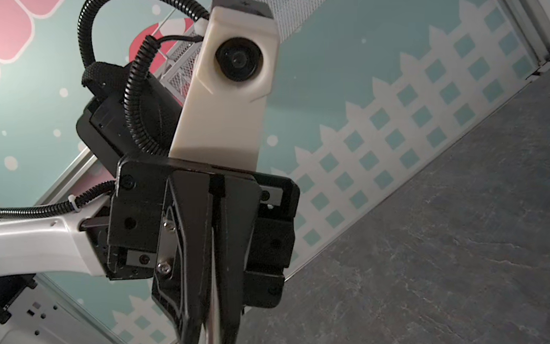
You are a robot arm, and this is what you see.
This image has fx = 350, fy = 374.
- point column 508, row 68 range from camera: 27.2 inches
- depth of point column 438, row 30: 25.9 inches
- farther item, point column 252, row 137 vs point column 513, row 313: Point column 513, row 313
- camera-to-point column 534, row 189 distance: 18.4 inches
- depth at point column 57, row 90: 23.8 inches
